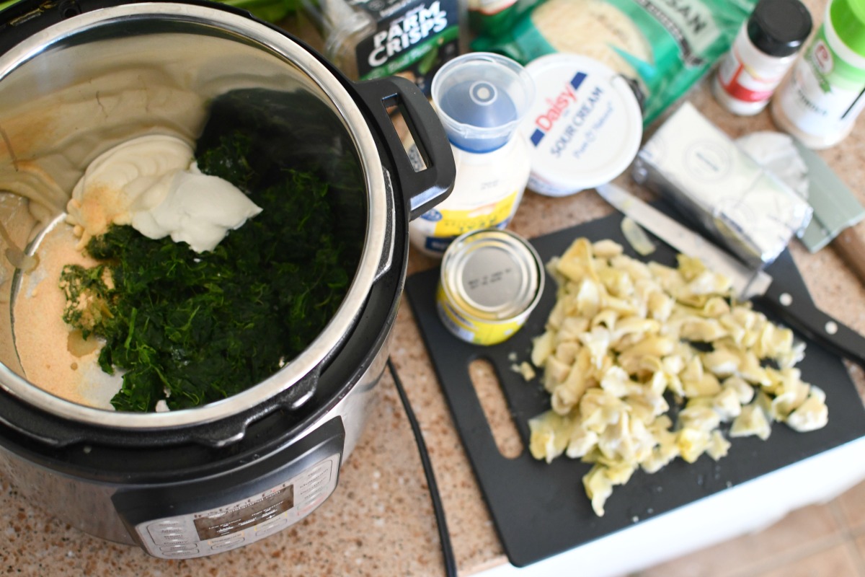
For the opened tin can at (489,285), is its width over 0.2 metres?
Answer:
Nope
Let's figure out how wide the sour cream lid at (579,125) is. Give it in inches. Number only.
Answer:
4.1
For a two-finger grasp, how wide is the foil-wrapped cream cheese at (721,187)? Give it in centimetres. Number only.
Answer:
6.5
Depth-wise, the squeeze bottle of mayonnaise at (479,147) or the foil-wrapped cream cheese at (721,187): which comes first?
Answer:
squeeze bottle of mayonnaise
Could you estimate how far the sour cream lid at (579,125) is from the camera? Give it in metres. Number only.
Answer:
0.848
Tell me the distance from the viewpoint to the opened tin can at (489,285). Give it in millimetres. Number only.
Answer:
800
